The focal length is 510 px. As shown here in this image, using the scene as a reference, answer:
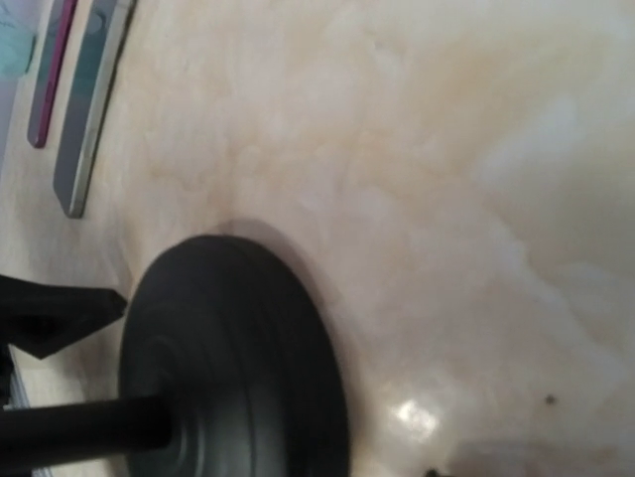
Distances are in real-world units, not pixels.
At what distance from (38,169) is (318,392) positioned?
409mm

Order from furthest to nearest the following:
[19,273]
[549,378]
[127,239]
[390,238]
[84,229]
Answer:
1. [19,273]
2. [84,229]
3. [127,239]
4. [390,238]
5. [549,378]

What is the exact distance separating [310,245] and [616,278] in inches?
2.99

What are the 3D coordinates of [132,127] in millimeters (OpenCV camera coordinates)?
(-89, -55, 239)

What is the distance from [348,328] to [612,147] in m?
0.07

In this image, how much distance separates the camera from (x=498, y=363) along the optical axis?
0.09m

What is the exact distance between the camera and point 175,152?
198 mm

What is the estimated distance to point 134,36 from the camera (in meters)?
0.26

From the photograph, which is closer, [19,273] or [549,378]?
[549,378]

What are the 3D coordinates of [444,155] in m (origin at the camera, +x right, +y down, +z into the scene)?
(0.027, -0.017, 0.102)

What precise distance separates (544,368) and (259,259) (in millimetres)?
78

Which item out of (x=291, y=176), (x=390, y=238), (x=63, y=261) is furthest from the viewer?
(x=63, y=261)

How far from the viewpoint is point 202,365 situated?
0.13 meters

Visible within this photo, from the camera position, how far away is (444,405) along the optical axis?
9.6 centimetres

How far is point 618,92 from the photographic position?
7.6cm

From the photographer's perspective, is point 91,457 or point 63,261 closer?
point 91,457

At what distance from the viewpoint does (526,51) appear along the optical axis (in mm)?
89

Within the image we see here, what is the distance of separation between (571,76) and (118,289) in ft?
0.70

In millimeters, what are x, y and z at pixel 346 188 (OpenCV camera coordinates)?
(8, -12, 123)

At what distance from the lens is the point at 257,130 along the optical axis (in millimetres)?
155

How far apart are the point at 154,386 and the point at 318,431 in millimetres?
63

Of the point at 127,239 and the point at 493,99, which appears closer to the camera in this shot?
the point at 493,99

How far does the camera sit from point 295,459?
0.11 meters
